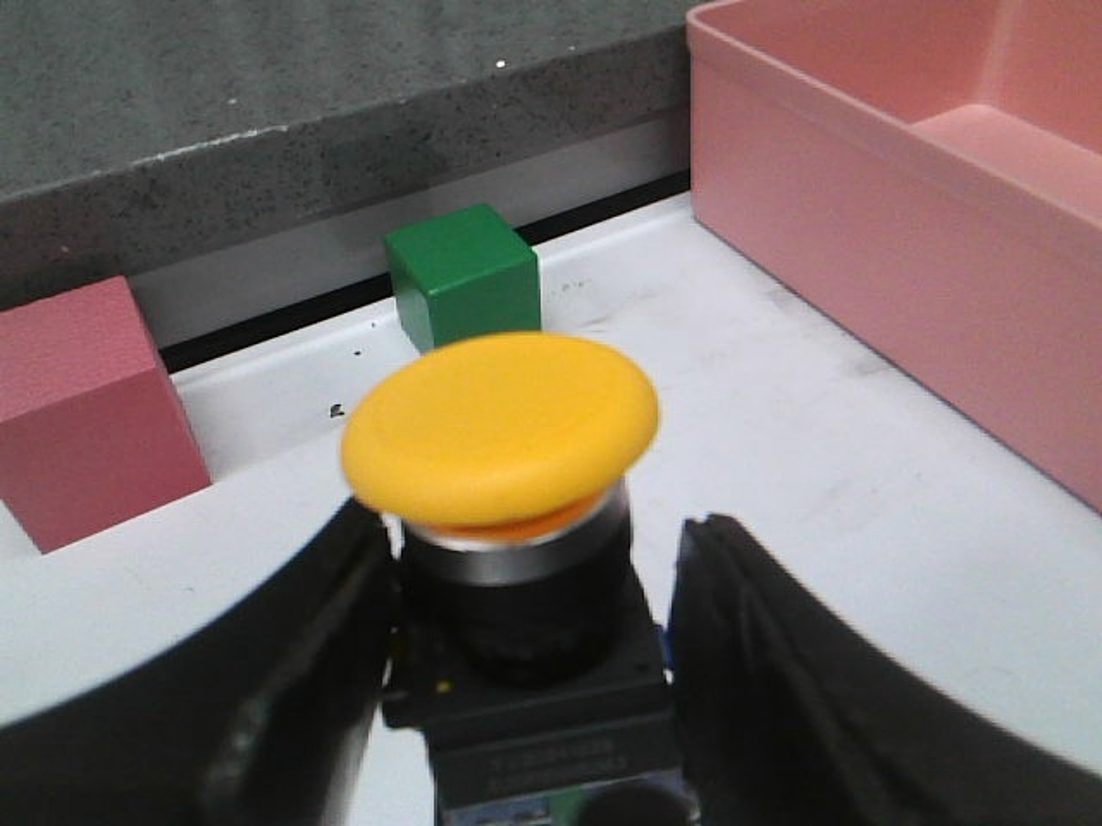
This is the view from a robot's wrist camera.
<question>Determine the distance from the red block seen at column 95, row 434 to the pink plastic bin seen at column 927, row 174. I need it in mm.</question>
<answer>290 mm.</answer>
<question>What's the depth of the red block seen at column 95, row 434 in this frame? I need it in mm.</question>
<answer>278 mm.</answer>
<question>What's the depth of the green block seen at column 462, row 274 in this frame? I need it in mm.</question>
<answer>327 mm.</answer>
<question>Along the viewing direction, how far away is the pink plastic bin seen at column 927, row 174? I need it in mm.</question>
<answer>290 mm.</answer>
